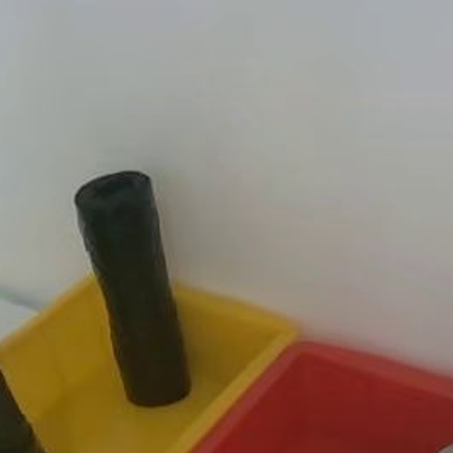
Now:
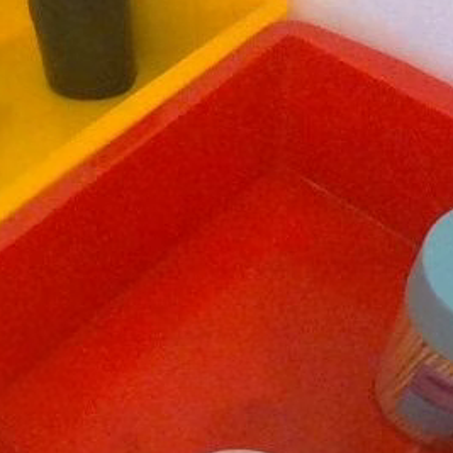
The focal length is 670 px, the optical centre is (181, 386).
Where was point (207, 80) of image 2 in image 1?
[254, 390]
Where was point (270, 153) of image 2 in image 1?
[302, 428]
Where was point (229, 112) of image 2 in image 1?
[272, 407]
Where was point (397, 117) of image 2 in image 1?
[388, 395]
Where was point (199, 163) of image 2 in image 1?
[256, 444]
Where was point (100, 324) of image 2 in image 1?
out of view
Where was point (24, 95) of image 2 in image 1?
[112, 411]
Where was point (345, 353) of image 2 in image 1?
out of view
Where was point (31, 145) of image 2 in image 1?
[124, 445]
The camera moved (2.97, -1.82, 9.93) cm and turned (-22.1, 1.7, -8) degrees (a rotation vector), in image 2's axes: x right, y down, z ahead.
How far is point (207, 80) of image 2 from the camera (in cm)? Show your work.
In image 1: (254, 390)
Lens distortion: small
Corrected for the turn = (254, 390) rotated by (22.1, -1.7, 8) degrees = (256, 130)
Disparity in y = 130 - 80 = 50 px
Pixels from centre = 130 - 386 = -256 px
Depth = (focal length * move down - pixels from centre * move ahead) / disparity = (670 * (-1.82) - (-256) * 9.93) / 50 = (-1219.4 - (-2542.08)) / 50 = 1322.68 / 50 = 26.5 cm
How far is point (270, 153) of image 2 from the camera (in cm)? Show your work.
In image 1: (302, 428)
Lens distortion: small
Corrected for the turn = (302, 428) rotated by (22.1, -1.7, 8) degrees = (298, 179)
Disparity in x = 298 - 270 = 28 px
Pixels from centre = 298 - 181 = 117 px
Depth = (focal length * move right - pixels from centre * move ahead) / disparity = (670 * 2.97 - 117 * 9.93) / 28 = (1989.9 - 1161.81) / 28 = 828.09 / 28 = 29.6 cm
